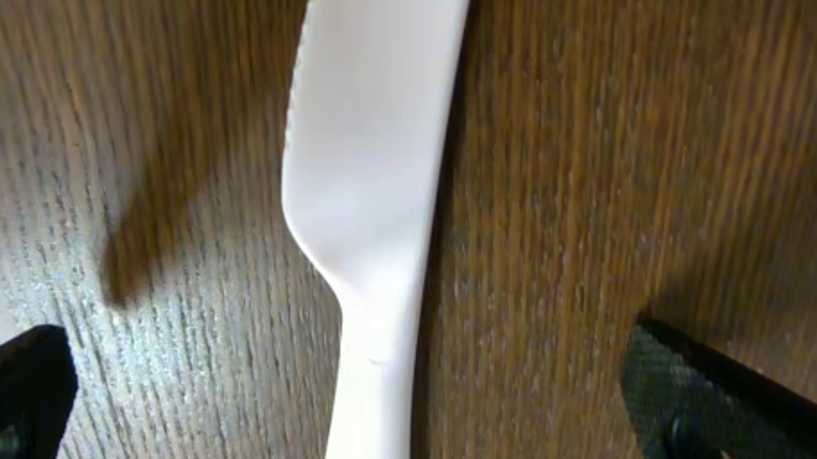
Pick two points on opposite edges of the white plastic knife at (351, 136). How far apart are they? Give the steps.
Physical span: about 2.2 cm
Opposite edges: (289, 127), (442, 150)
Apparent span = sqrt((442 - 289)^2 + (150 - 127)^2) = 155 px
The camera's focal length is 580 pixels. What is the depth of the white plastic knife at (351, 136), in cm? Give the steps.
Depth = focal length * physical span / apparent span = 580 * 2.2 / 155 = 8.2 cm
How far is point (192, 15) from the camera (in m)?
0.080
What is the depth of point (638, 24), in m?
0.075
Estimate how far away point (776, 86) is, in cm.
7.7
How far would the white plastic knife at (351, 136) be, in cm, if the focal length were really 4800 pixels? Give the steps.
Depth = focal length * physical span / apparent span = 4800 * 2.2 / 155 = 68.1 cm
